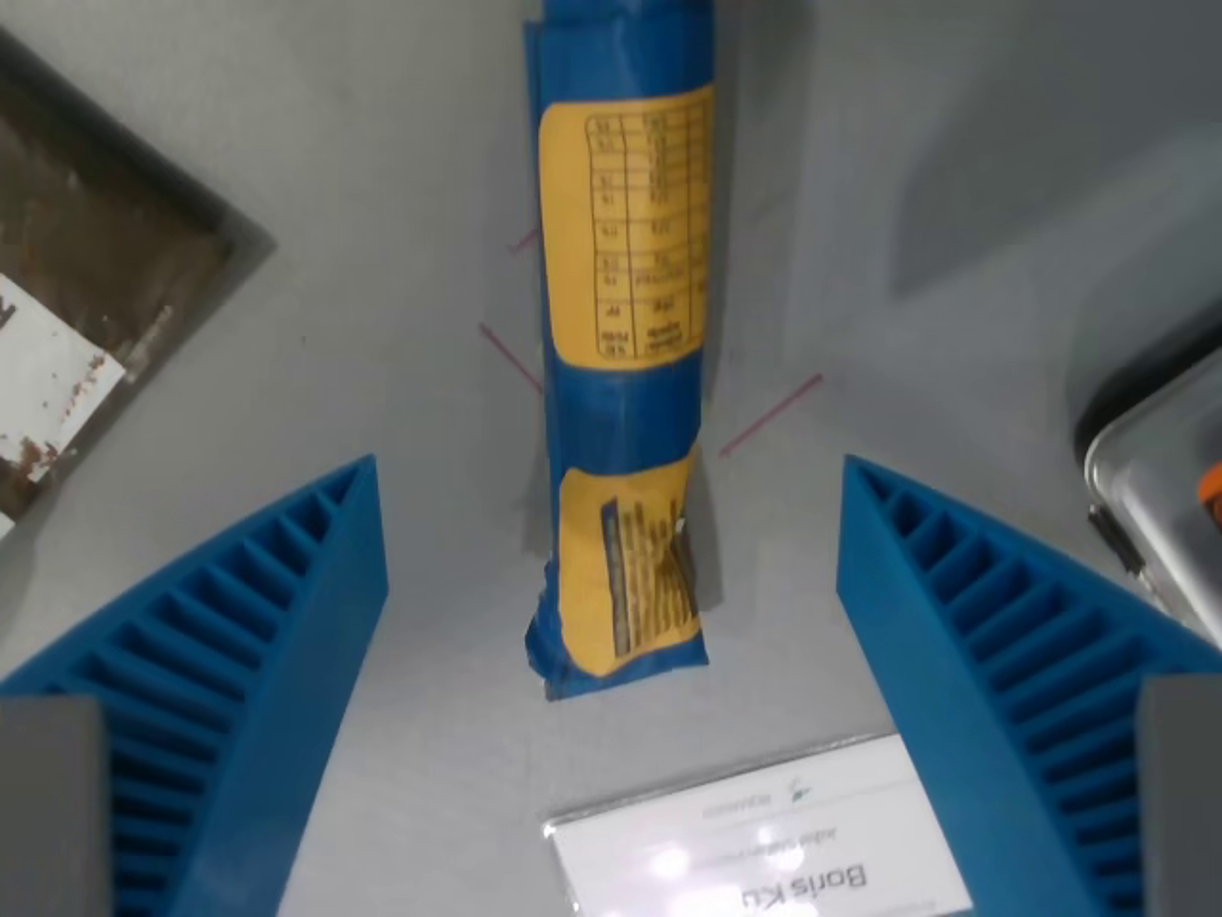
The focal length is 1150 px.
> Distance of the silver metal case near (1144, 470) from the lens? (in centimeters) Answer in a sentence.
I'd estimate 25 centimeters.
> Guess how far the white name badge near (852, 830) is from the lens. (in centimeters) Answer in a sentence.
It's roughly 30 centimeters from the lens.
